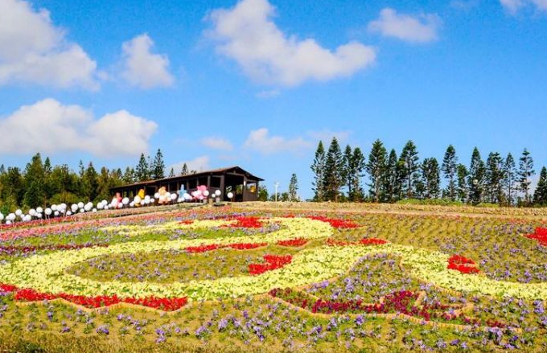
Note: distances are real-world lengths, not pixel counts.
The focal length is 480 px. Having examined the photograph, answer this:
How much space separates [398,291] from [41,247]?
16226mm

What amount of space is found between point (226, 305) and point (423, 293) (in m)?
5.59

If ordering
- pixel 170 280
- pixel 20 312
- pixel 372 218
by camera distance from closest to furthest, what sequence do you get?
1. pixel 20 312
2. pixel 170 280
3. pixel 372 218

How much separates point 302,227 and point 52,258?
11.6 m

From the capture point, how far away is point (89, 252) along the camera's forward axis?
2026 centimetres

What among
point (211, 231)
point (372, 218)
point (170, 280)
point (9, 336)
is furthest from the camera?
point (372, 218)

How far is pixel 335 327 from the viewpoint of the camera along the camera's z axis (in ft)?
37.5

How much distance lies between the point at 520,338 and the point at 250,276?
809 centimetres

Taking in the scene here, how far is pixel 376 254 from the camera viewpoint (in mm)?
18297

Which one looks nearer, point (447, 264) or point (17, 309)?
point (17, 309)

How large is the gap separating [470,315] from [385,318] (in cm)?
223

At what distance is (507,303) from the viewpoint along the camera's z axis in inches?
501

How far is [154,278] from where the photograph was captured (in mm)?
15832

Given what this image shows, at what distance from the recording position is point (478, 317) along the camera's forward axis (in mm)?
11924

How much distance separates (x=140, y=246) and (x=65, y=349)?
11981 millimetres

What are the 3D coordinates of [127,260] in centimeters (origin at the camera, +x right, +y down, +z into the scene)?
(-545, 317, 1837)

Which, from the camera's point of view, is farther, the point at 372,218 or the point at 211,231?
the point at 372,218

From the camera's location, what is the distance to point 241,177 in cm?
5144

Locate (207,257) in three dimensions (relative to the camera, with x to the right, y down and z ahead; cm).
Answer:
(-246, 308, 1836)

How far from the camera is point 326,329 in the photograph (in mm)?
11396

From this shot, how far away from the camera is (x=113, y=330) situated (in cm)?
1176

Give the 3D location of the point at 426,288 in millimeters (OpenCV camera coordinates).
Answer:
(4588, 3354, 14113)

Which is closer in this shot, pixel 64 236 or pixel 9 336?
pixel 9 336
